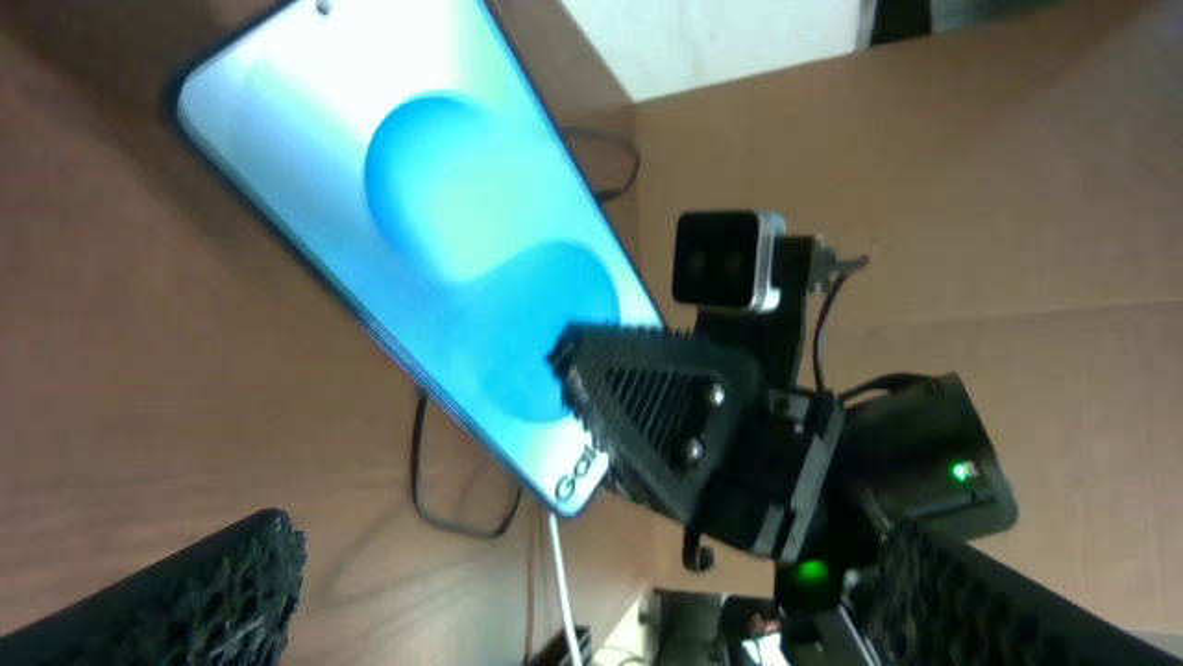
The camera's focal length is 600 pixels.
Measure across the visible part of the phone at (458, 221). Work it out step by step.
Physical size ≈ 7.2 cm
Opposite edges: (357, 317), (556, 131)
Size in pixels = √((556 − 357)² + (317 − 131)²) = 272 px
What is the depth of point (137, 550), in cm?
24.7
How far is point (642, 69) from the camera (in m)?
0.944
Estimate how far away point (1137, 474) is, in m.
0.766
